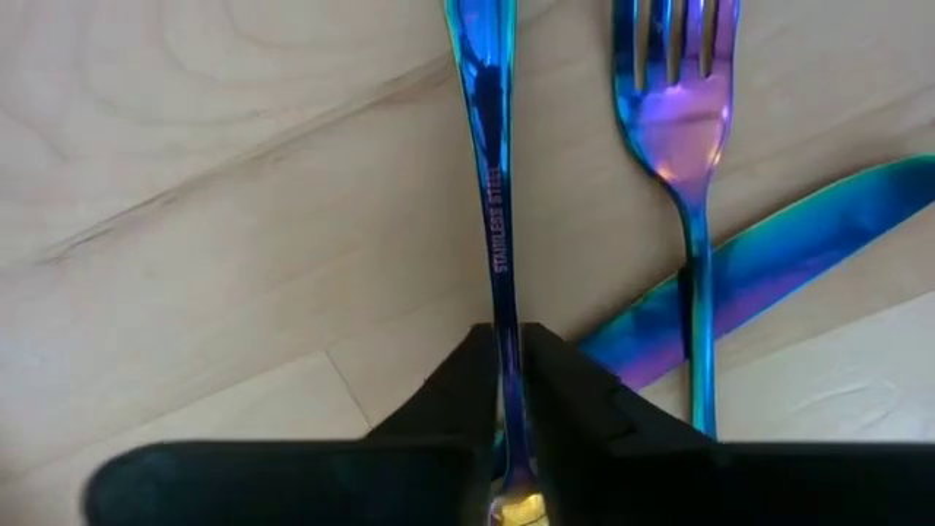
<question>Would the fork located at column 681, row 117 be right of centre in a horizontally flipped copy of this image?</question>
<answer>No.</answer>
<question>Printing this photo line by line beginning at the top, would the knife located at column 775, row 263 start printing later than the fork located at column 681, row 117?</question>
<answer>Yes.</answer>
